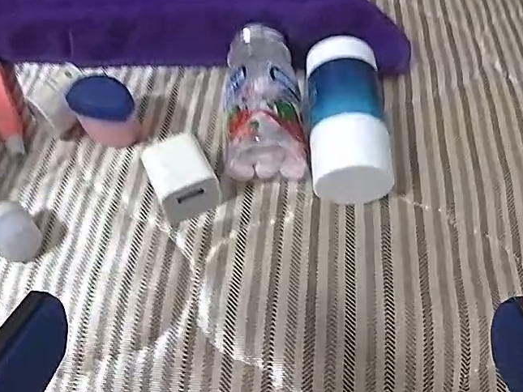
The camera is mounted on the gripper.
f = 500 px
(1) If the pink tube slid into the blue-lidded pink jar, which way would the blue-lidded pink jar get knocked from the camera's view, right or left?
Solution: right
(2) Which way would you flick the white charger cube at (182,183), left or right from the camera's view, to shrink its gap to the blue-lidded pink jar?
Solution: left
(3) Sorting the white charger cube at (182,183) and the pink tube by pixel row counted from the top, smallest first, which ends up first in the list: the white charger cube at (182,183) or the pink tube?
Solution: the pink tube
(4) Should I tell a person facing the camera to turn to their right from the white-and-blue canister to find the white charger cube at (182,183)?
Solution: yes
(5) If the pink tube were dragged vertically to the bottom of the photo, would the bottom-right quarter contain it?
Solution: no
